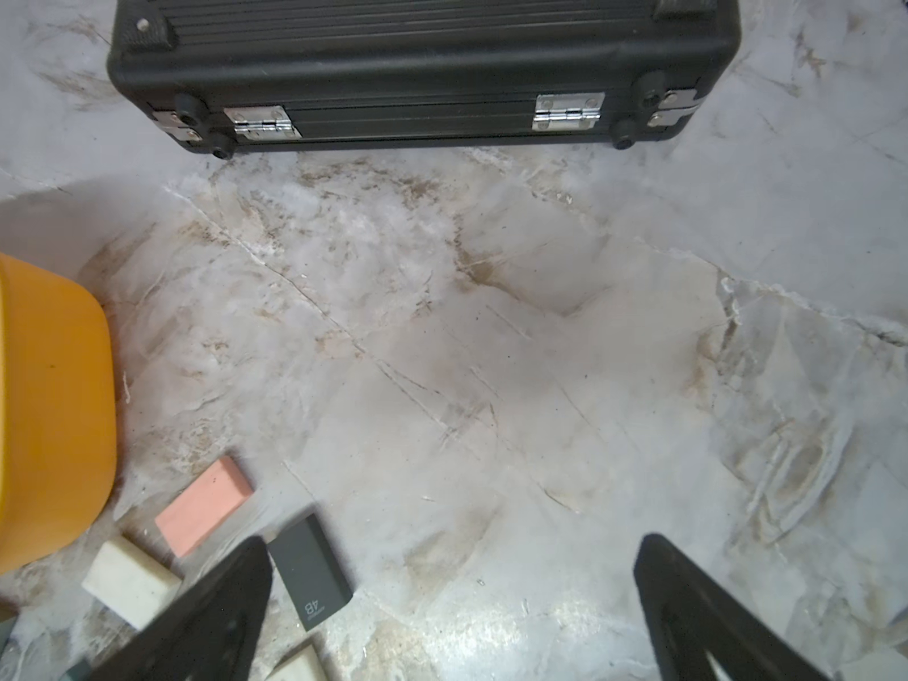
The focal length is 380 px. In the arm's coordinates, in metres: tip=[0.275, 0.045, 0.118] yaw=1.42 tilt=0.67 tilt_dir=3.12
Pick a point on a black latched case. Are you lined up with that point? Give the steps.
Black latched case: pixel (242, 74)
Spot straight below the gripper: (478, 486)
Gap right in the picture ≈ -0.107 m
Gap up in the picture ≈ 0.179 m
Picture right, in the arm's axes = (cos(yaw), sin(yaw)) = (cos(1.42), sin(1.42)) = (0.150, 0.989)
Picture up, in the arm's axes = (-sin(yaw), cos(yaw)) = (-0.989, 0.150)
Move = gap right · picture right + gap up · picture up = -0.107 · (0.150, 0.989) + 0.179 · (-0.989, 0.150) = (-0.193, -0.079) m
New position = tip + move = (0.275, 0.045) + (-0.193, -0.079) = (0.082, -0.034) m
Distance to move = √((-0.193)² + (-0.079)²) = 0.209 m
Lined up (within 0.02 m)? 0.209 ≥ 0.02, so no
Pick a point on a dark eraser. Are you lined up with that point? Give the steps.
Dark eraser: pixel (306, 563)
Spot straight below the gripper: (478, 486)
Gap right in the picture ≈ -0.085 m
Gap up in the picture ≈ -0.035 m
Picture right, in the arm's axes = (cos(yaw), sin(yaw)) = (cos(1.42), sin(1.42)) = (0.150, 0.989)
Picture up, in the arm's axes = (-sin(yaw), cos(yaw)) = (-0.989, 0.150)
Move = gap right · picture right + gap up · picture up = -0.085 · (0.150, 0.989) + (-0.035) · (-0.989, 0.150) = (0.022, -0.089) m
New position = tip + move = (0.275, 0.045) + (0.022, -0.089) = (0.297, -0.044) m
Distance to move = √(0.022² + (-0.089)²) = 0.092 m
Lined up (within 0.02 m)? 0.092 ≥ 0.02, so no
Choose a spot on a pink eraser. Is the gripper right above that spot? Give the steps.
Pink eraser: pixel (215, 495)
Spot straight below the gripper: (478, 486)
Gap right in the picture ≈ -0.137 m
Gap up in the picture ≈ -0.006 m
Picture right, in the arm's axes = (cos(yaw), sin(yaw)) = (cos(1.42), sin(1.42)) = (0.150, 0.989)
Picture up, in the arm's axes = (-sin(yaw), cos(yaw)) = (-0.989, 0.150)
Move = gap right · picture right + gap up · picture up = -0.137 · (0.150, 0.989) + (-0.006) · (-0.989, 0.150) = (-0.015, -0.136) m
New position = tip + move = (0.275, 0.045) + (-0.015, -0.136) = (0.260, -0.091) m
Distance to move = √((-0.015)² + (-0.136)²) = 0.137 m
Lined up (within 0.02 m)? 0.137 ≥ 0.02, so no
